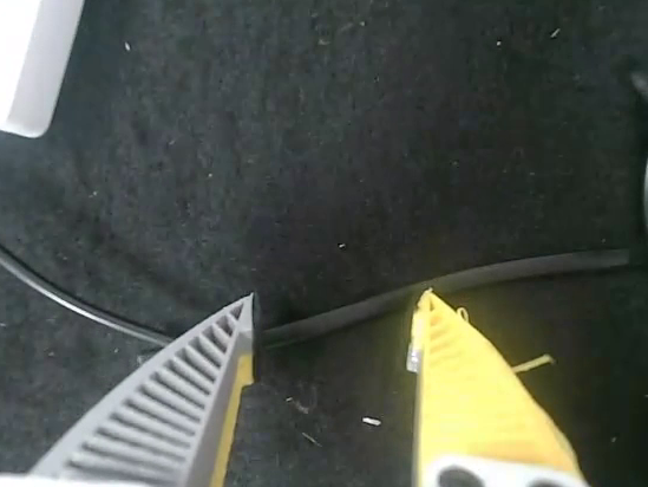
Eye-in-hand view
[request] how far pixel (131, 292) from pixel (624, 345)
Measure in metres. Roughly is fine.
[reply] ~0.12 m
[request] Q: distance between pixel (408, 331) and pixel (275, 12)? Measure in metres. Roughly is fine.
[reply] ~0.08 m
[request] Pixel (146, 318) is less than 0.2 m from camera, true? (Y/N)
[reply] Y
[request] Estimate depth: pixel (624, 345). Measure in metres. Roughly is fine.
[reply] ~0.13 m
